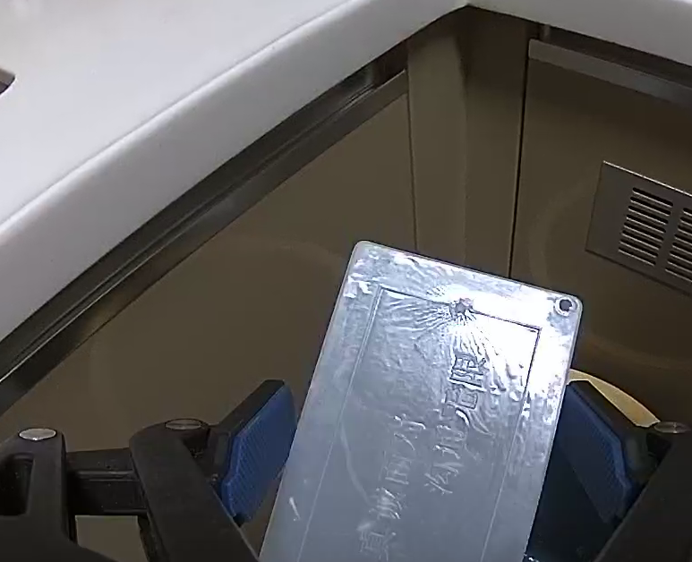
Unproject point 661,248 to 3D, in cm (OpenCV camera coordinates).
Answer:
(21.8, -2.1, 42.8)

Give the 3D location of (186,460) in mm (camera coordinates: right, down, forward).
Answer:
(-24, 27, 95)

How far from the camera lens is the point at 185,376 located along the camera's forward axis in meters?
0.340

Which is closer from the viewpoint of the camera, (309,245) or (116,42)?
(116,42)

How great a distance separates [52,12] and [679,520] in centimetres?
42.3

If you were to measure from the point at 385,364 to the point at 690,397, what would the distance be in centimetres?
44.3

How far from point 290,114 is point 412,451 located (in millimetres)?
205

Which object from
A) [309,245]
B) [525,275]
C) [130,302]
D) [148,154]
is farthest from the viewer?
[525,275]

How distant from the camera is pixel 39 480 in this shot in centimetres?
8.4

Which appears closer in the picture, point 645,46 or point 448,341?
point 448,341

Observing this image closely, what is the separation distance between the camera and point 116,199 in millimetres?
248

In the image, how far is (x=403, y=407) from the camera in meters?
0.151

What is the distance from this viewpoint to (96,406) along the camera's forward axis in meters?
0.295

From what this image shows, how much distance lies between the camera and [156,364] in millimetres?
318

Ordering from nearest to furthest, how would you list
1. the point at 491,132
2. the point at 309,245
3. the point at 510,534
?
the point at 510,534 < the point at 309,245 < the point at 491,132

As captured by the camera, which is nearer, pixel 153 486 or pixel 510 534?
pixel 153 486

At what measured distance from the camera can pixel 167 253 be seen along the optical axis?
0.977 ft

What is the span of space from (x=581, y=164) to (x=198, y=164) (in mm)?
274

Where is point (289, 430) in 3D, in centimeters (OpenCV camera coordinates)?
(-1.3, 3.4, 14.8)

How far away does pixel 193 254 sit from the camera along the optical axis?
0.310 m

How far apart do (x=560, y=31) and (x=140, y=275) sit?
283mm

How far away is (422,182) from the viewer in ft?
1.513

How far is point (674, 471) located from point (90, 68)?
0.301m
